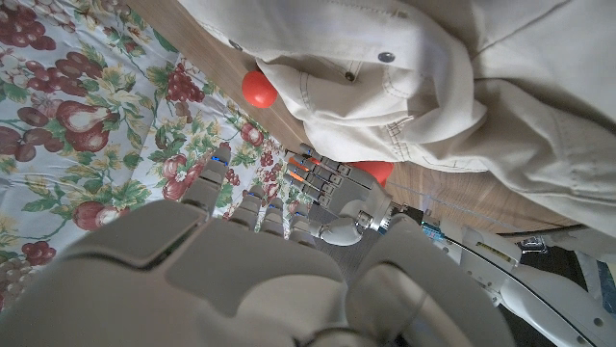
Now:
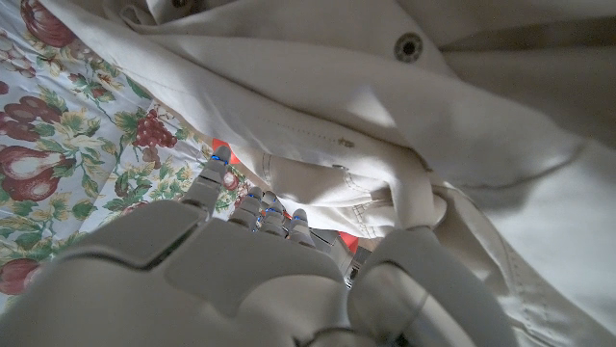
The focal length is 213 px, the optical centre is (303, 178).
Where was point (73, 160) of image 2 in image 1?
[117, 114]
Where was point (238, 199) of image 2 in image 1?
[263, 155]
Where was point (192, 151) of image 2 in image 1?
[218, 106]
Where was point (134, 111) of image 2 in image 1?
[163, 65]
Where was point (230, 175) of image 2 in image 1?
[255, 131]
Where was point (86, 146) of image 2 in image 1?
[126, 100]
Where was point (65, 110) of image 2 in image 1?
[105, 65]
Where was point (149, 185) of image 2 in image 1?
[184, 139]
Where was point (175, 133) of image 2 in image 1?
[202, 88]
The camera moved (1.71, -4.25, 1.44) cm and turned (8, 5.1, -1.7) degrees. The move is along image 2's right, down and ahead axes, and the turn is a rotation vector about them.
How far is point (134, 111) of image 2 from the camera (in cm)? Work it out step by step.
Same point in image 1: (163, 65)
Lens distortion: small, but non-square pixels can throw off triangulation
Depth by eye ≈ 47.0 cm
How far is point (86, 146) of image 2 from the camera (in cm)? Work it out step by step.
Same point in image 1: (126, 100)
Lens distortion: small, but non-square pixels can throw off triangulation
Depth by eye ≈ 42.3 cm
